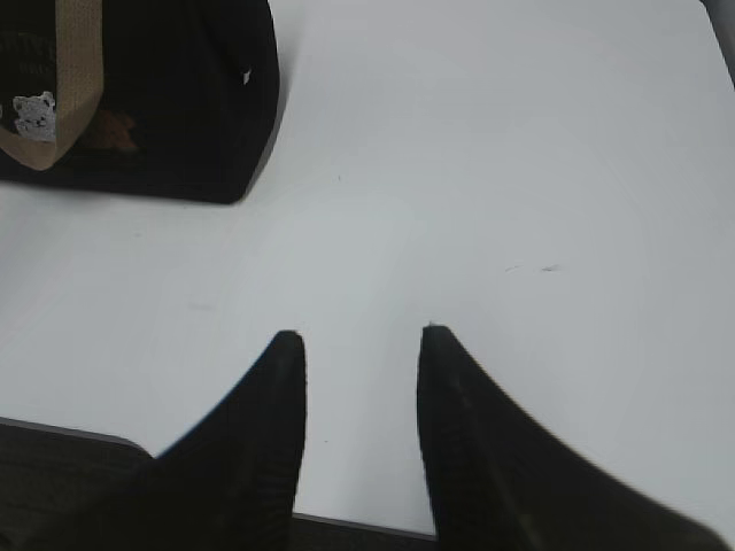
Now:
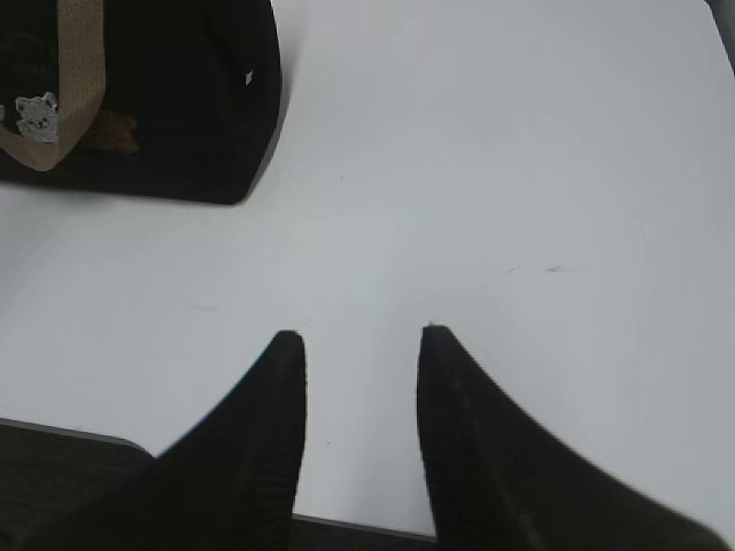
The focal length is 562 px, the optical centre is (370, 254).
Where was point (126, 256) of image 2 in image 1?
[124, 255]
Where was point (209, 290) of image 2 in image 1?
[207, 290]
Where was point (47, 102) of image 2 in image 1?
[45, 101]
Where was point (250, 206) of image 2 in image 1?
[248, 205]
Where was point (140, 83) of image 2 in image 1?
[138, 82]
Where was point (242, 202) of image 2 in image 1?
[240, 201]
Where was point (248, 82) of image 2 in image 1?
[246, 81]
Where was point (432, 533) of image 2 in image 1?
[432, 532]
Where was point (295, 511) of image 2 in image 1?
[296, 510]
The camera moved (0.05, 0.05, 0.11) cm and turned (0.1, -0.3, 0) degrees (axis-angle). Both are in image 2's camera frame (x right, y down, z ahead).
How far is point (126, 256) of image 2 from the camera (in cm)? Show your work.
Match in image 1: (124, 255)
Lens distortion: small
Corrected for the turn = (124, 255) rotated by (-0.1, 0.3, 0) degrees = (127, 256)
Disparity in x = 127 - 126 = 1 px, too small to triangulate
Depth: about 40.6 cm
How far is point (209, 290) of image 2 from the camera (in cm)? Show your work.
Match in image 1: (207, 290)
Lens distortion: small
Corrected for the turn = (207, 290) rotated by (-0.1, 0.3, 0) degrees = (210, 291)
Disparity in x = 210 - 209 = 1 px, too small to triangulate
Depth: about 39.1 cm
